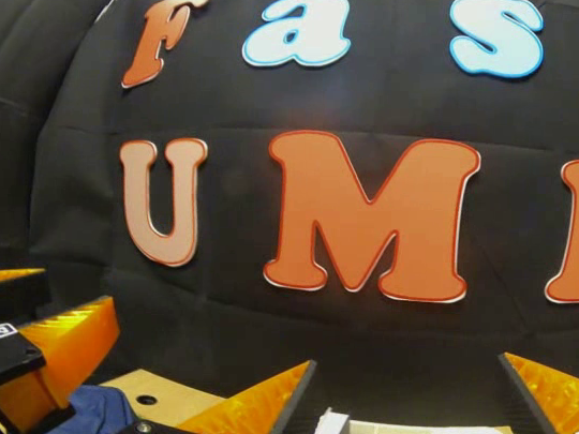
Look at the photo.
The camera sees pixel [432, 139] at a depth of 19.0 inches.
The camera sees pixel [529, 88] at a depth of 16.6 inches.
The camera sees pixel [277, 337] at a depth of 25.7 inches.
The camera sees pixel [383, 357] at a depth of 22.7 inches.
The camera sees pixel [237, 204] at a depth of 25.1 inches.
The camera sees pixel [181, 156] at a depth of 26.5 inches.
Relative to the camera, pixel [330, 174] sits at a depth of 21.8 inches.
The segment joining pixel [383, 357] and pixel [529, 88] has a length of 24.0 inches.
